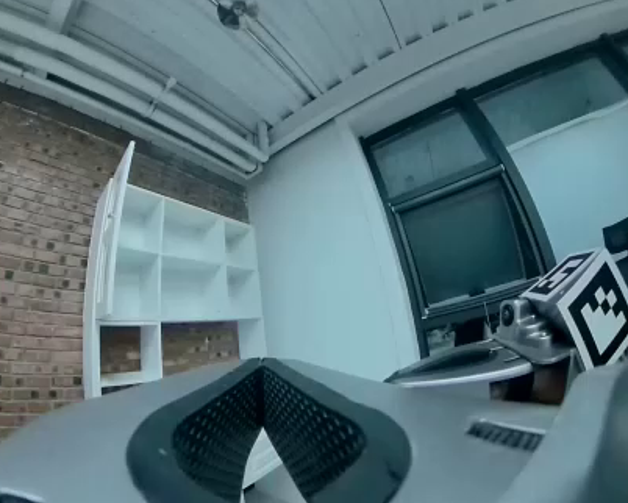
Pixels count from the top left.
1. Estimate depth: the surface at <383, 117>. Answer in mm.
1794 millimetres.
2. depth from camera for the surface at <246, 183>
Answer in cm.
220.2 centimetres.
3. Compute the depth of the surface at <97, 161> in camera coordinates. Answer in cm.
98.2 centimetres.
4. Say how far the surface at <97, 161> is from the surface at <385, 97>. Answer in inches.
81.1 inches.
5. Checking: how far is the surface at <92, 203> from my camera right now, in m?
0.931 metres.
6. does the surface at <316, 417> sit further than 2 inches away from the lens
Yes.
